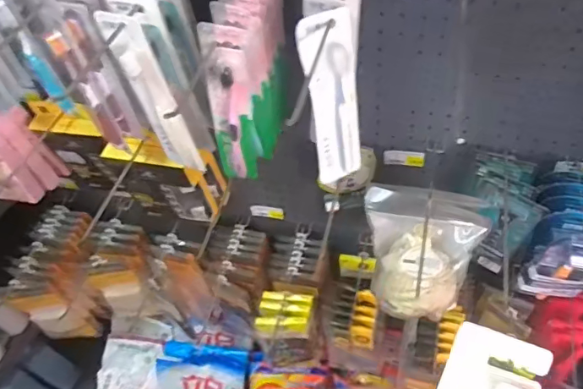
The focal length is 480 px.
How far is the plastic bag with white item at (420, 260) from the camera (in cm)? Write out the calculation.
Edges: (429, 189), (429, 319)
True size ≈ 18.5 cm
Size in the image = 319 − 189 = 130 px
Depth = focal length × true size / size in the image = 480 × 18.5 / 130 = 68.3 cm
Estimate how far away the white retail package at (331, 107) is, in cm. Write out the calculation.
Edges: (320, 12), (346, 177)
True size ≈ 18.9 cm
Size in the image = √((346 − 320)² + (177 − 12)²) = 167 px
Depth = focal length × true size / size in the image = 480 × 18.9 / 167 = 54.3 cm
